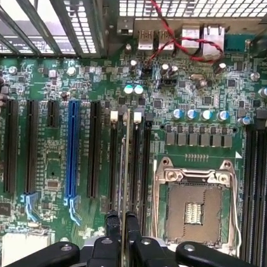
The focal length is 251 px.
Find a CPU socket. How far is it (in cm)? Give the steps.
Pixel: (193, 206)
Edges: (153, 200), (234, 205)
Apparent size = sqrt((234 - 153)**2 + (205 - 200)**2) = 81 px
Real size ~ 7.5 cm
Depth = focal length * real size / apparent size = 251 * 7.5 / 81 = 23.2 cm
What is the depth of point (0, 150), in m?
0.244
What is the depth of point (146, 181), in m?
0.231
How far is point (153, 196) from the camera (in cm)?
23.2
